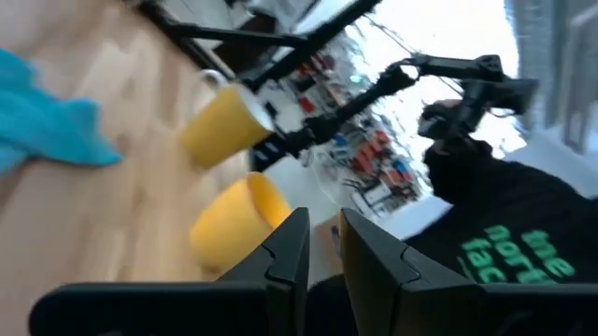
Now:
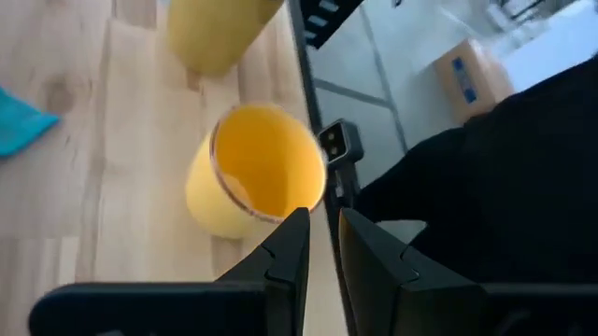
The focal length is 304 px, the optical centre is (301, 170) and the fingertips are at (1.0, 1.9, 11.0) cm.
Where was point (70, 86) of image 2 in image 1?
[129, 142]
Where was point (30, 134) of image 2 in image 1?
[108, 159]
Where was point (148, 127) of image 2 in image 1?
[167, 184]
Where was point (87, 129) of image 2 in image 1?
[135, 170]
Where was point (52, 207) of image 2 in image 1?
[113, 209]
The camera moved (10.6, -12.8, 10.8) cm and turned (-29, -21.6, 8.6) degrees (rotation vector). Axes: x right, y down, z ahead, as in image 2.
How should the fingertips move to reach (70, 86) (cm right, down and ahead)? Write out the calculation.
Match in image 1: (129, 142)
Lens distortion: small
With the camera's turn undone = (129, 142) rotated by (29, 21.6, -8.6) degrees = (231, 0)
Disparity in x = 231 - 70 = 161 px
Pixels from centre = 231 - 301 = -70 px
Depth = (focal length * move right - pixels from centre * move ahead) / disparity = (304 * 10.6 - (-70) * 10.8) / 161 = (3222.4 - (-756)) / 161 = 3978.4 / 161 = 24.7 cm
Right of the camera ≈ -19.0 cm
Down from the camera ≈ -7.0 cm
Offset = (right, down, depth) - fingertips = (-19.0, -7.0, 24.7) - (1.0, 1.9, 11.0) = (-20.0, -8.9, 13.7) cm
If I closed now, would that point be between the fingertips? no
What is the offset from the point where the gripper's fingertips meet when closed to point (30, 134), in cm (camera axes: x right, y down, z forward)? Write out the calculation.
Match in image 1: (108, 159)
Lens distortion: small
With the camera's turn undone = (108, 159) rotated by (29, 21.6, -8.6) degrees = (219, 24)
Disparity in x = 219 - 30 = 189 px
Pixels from centre = 219 - 301 = -82 px
Depth = (focal length * move right - pixels from centre * move ahead) / disparity = (304 * 10.6 - (-82) * 10.8) / 189 = (3222.4 - (-885.6)) / 189 = 4108 / 189 = 21.7 cm
Right of the camera ≈ -19.6 cm
Down from the camera ≈ -2.6 cm
Offset = (right, down, depth) - fingertips = (-19.6, -2.6, 21.7) - (1.0, 1.9, 11.0) = (-20.6, -4.5, 10.7) cm
If I closed now, would that point be between the fingertips? no
